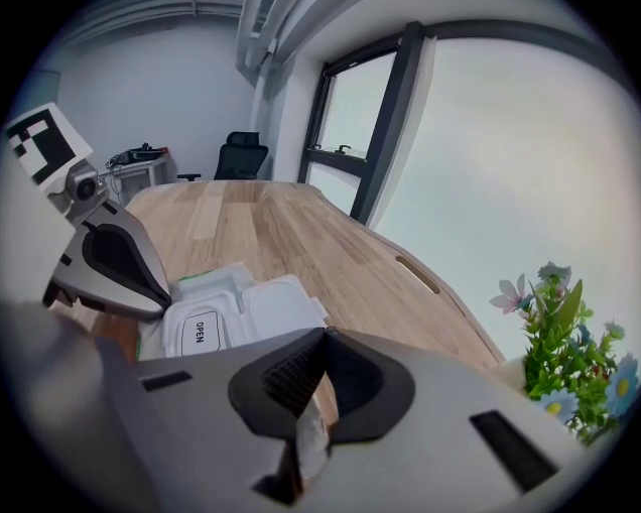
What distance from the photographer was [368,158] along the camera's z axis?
671mm

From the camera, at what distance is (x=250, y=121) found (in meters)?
1.35

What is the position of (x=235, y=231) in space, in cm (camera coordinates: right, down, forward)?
(-16.7, -4.9, 27.6)

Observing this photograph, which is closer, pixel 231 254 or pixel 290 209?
pixel 231 254

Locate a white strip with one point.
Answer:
(300, 440)

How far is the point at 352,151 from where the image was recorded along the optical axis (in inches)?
35.27

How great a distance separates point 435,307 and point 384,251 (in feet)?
0.54

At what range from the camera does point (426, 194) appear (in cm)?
55.2

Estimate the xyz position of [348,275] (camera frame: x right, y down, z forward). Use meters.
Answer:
(0.045, 0.031, 0.241)

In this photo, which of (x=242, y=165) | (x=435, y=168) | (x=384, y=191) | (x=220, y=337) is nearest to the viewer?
(x=220, y=337)

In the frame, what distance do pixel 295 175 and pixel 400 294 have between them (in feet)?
4.96

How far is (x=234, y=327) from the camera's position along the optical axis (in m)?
0.10

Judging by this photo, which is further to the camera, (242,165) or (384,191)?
(242,165)

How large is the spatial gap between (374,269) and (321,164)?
48.33 inches

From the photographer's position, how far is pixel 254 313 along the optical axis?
114mm

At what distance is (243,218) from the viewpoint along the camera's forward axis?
1.068 ft

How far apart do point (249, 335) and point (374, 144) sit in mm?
856

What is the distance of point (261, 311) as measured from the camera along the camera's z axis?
117 mm
